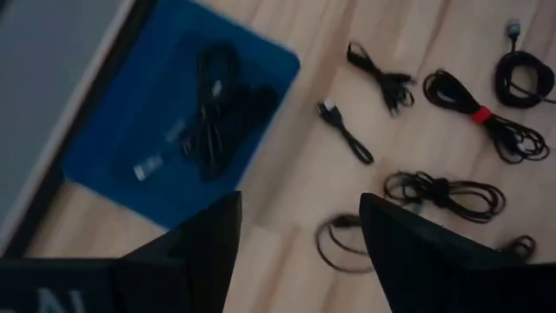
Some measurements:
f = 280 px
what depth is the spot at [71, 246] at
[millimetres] Roughly 368 millimetres
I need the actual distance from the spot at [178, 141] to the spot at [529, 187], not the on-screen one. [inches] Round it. Roughly 21 inches
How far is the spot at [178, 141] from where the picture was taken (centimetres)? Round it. Roughly 39 centimetres
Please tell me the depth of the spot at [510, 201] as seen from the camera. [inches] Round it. Roughly 17 inches
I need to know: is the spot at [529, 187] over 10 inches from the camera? Yes
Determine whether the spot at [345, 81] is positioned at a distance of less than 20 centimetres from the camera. No
